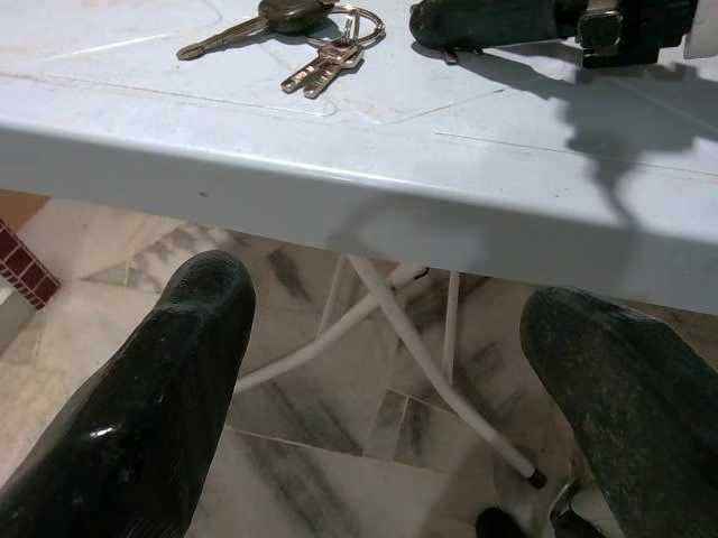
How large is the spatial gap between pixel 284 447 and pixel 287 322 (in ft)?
0.776

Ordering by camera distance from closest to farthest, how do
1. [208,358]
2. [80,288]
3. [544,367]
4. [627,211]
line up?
[208,358] → [544,367] → [627,211] → [80,288]

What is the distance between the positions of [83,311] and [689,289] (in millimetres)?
1019

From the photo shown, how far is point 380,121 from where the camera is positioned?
0.191 metres

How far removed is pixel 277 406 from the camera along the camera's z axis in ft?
2.789

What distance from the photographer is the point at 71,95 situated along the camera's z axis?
198 millimetres

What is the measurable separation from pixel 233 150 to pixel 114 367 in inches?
5.15

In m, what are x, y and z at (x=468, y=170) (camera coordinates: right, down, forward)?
(0.041, -0.038, 0.173)

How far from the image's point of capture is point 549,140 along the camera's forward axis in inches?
7.23

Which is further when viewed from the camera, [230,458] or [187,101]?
[230,458]

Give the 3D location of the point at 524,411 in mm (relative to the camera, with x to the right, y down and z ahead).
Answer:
(303, 263, 845)

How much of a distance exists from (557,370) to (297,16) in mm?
207

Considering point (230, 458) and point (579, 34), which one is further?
point (230, 458)

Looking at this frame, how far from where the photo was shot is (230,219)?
0.622 feet

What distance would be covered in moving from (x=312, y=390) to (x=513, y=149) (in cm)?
75.2

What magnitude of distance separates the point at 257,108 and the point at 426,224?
0.090 meters

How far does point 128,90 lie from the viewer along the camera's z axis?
0.202m

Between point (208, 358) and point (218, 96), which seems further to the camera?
point (218, 96)

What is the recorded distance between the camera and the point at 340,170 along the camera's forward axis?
17.2 cm

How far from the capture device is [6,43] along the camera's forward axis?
0.731ft

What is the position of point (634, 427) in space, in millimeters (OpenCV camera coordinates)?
(41, 24, 68)

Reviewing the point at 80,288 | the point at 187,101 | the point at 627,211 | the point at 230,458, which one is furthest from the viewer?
the point at 80,288

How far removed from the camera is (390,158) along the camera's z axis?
177 millimetres
